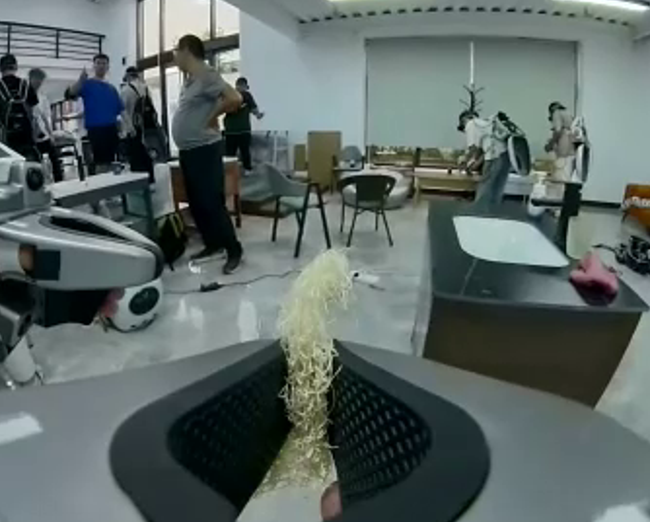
Question: is the camera less than 3 m away from pixel x=514, y=119
(yes/no)
Answer: no

Question: is the camera less than 2 m away from pixel x=448, y=20
(yes/no)
Answer: no

Question: is the camera less than 8.7 m away from pixel x=362, y=74
(yes/no)
Answer: yes

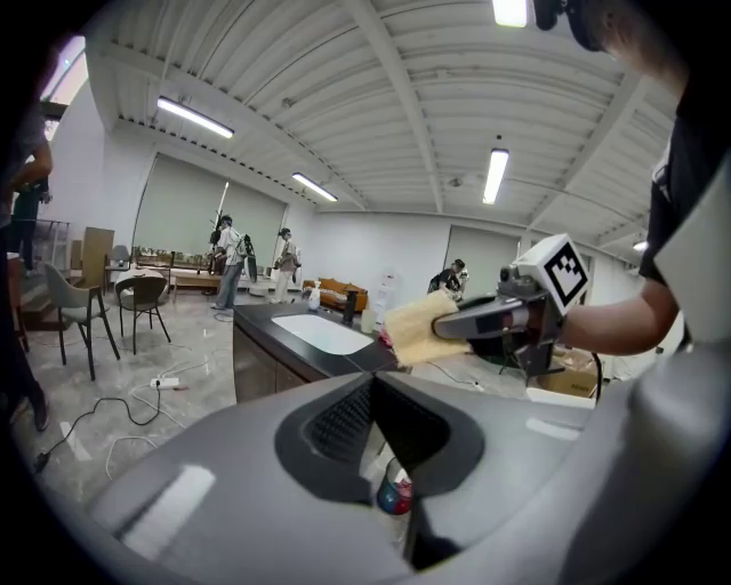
Question: is the camera less than 3.7 m away from pixel x=512, y=371
(yes/no)
Answer: yes

Question: is the camera less than 0.35 m away from pixel x=511, y=345
(yes/no)
Answer: yes

Question: is the camera less than 2 m away from pixel x=326, y=269
(yes/no)
Answer: no

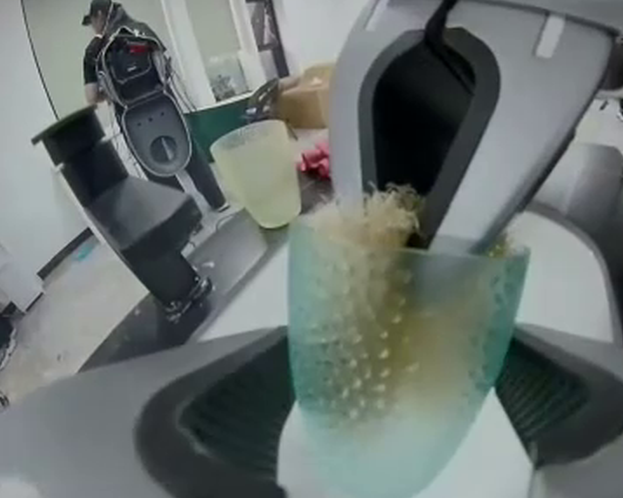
Question: is the camera less than 6 m away from pixel x=279, y=26
(yes/no)
Answer: yes

Question: is the camera less than 0.05 m away from pixel x=554, y=316
(yes/no)
Answer: no

Question: is the camera less than 1 m away from pixel x=291, y=110
(yes/no)
Answer: no

